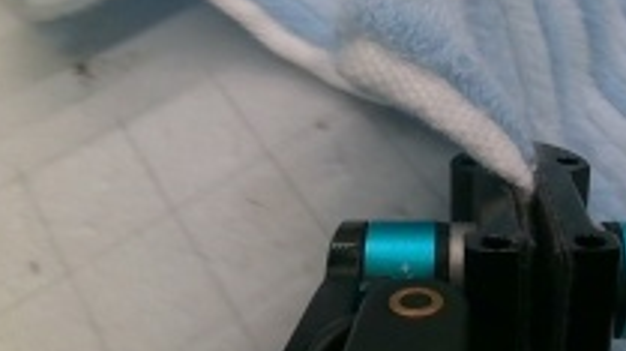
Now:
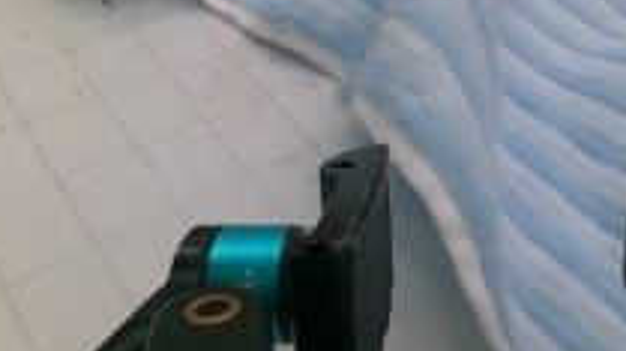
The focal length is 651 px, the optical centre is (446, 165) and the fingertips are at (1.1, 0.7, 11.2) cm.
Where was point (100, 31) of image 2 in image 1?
[72, 135]
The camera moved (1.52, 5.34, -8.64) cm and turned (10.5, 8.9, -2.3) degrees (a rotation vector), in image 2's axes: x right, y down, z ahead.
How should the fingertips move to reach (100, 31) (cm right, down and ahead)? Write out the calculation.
In image 1: (72, 135)
Lens distortion: small
With the camera's turn undone = (72, 135) rotated by (-10.5, -8.9, 2.3) degrees = (-81, 239)
Parallax in y = 239 − 31 = 208 px
Pixels from centre = 239 − 165 = 74 px
Depth = (focal length × move down − pixels from centre × move ahead) ÷ parallax = (651 × 5.34 − 74 × (-8.64)) ÷ 208 = (3476.34 − (-639.36)) ÷ 208 = 4115.7 ÷ 208 = 19.8 cm
Right of the camera = (x − centre x) × depth ÷ focal length = (100 − 446) × 19.8 ÷ 651 = -10.5 cm
Down from the camera = (y − centre y) × depth ÷ focal length = (31 − 165) × 19.8 ÷ 651 = -4.1 cm
Offset = (right, down, depth) − fingertips = (-10.5, -4.1, 19.8) − (1.1, 0.7, 11.2) = (-11.6, -4.8, 8.6) cm
Between the fingers? no
